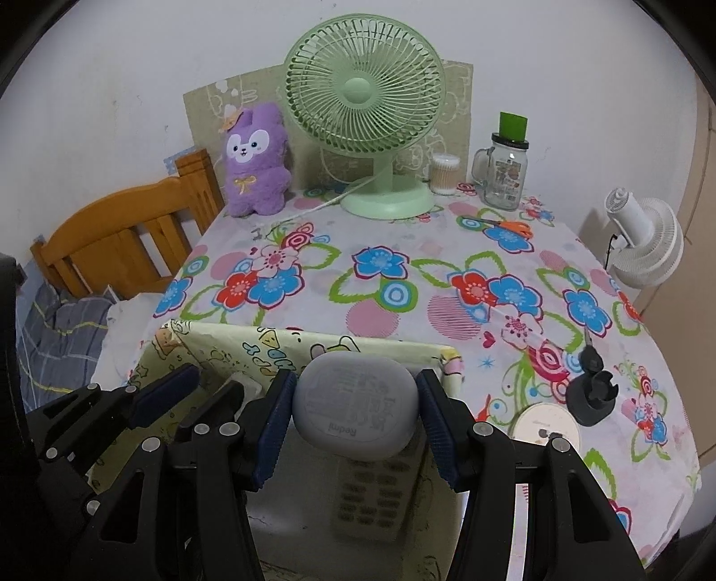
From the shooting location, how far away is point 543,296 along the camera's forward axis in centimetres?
28.4

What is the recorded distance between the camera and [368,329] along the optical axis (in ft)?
0.888

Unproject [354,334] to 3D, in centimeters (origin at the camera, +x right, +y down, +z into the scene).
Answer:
(-0.1, 2.8, 26.8)

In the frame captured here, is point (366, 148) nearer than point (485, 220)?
Yes

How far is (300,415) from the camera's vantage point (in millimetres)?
102

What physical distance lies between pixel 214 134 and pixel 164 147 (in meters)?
0.138

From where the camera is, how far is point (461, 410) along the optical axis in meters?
0.087

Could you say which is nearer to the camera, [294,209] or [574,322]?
[574,322]

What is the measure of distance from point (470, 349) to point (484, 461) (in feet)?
0.649

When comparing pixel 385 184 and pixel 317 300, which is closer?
pixel 317 300

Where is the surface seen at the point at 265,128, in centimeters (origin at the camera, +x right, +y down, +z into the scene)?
(-16.2, -31.8, 40.0)

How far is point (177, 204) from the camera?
501 mm

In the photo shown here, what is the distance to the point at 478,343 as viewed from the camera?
0.249 m

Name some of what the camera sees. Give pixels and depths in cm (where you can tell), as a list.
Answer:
- paper-wrapped box (215,344): 16.3 cm
- desk (403,264): 33.4 cm
- purple plush toy (255,157): 41.0 cm
- grey Redmi earbud case (356,407): 10.0 cm
- white remote (376,496)
- white fan (645,242)

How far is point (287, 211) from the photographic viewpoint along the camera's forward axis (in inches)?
18.71

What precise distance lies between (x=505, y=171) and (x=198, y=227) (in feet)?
2.140

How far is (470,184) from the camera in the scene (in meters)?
0.529

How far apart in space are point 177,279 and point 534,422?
0.481 metres
